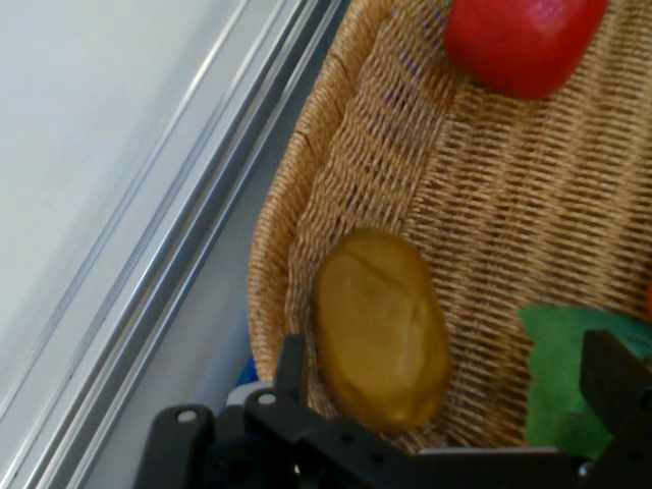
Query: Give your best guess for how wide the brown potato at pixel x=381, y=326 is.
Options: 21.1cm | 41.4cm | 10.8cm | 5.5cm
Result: 5.5cm
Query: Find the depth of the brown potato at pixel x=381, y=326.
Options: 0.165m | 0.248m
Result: 0.248m
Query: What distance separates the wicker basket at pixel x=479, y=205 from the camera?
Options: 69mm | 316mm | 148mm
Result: 316mm
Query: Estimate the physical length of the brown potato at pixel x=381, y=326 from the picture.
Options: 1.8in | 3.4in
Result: 3.4in
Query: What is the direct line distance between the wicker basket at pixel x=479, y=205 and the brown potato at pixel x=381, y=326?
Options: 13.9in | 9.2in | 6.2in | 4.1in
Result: 4.1in
